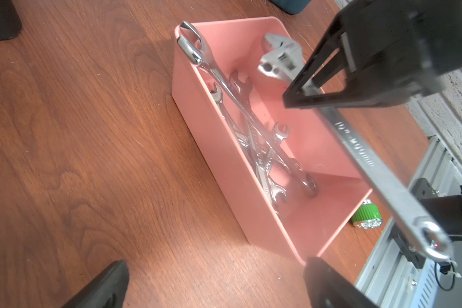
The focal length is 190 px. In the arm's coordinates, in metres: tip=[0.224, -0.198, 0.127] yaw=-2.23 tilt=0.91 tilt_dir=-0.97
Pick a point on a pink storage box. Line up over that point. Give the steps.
Pink storage box: at (238, 55)
Where the gripper would land: (177, 248)
Gap right in the picture ~ 0.061 m
Gap up in the picture ~ 0.235 m
Picture right, in the arm's axes = (cos(yaw), sin(yaw)) = (cos(-2.23), sin(-2.23)) = (-0.612, -0.790)
Picture up, in the arm's axes = (-sin(yaw), cos(yaw)) = (0.790, -0.612)
Move = gap right * picture right + gap up * picture up = 0.061 * (-0.612, -0.790) + 0.235 * (0.790, -0.612) = (0.148, -0.192) m
Goal = tip + move = (0.224, -0.198) + (0.148, -0.192) = (0.372, -0.390) m
Distance to move = sqrt(0.148**2 + (-0.192)**2) = 0.242 m
Lined up to begin with (within 0.02 m)? 0.242 >= 0.02, so no
